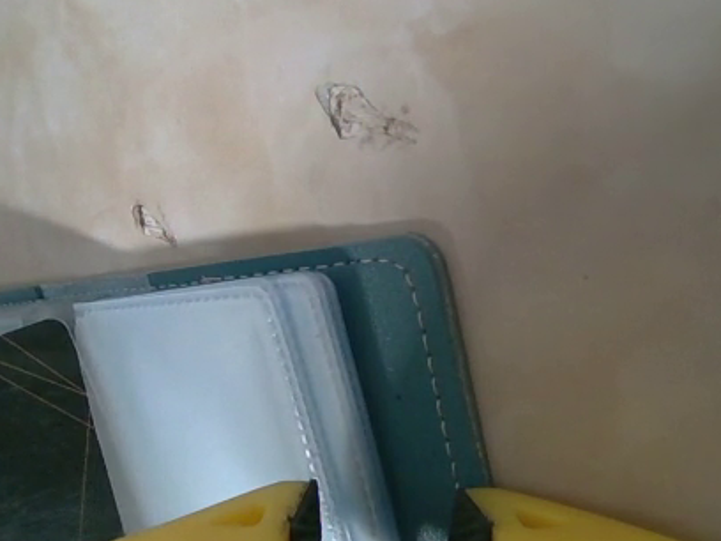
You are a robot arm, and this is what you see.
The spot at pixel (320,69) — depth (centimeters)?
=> That's 9.2 cm.
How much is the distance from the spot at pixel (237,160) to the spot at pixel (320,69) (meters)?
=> The distance is about 0.022 m.
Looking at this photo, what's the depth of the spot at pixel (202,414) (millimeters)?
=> I'd say 108 mm.
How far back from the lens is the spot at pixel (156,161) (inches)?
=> Close to 4.7 in.
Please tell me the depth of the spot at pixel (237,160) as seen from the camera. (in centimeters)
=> Roughly 10.7 cm from the viewpoint.
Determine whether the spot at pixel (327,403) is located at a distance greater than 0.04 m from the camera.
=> yes
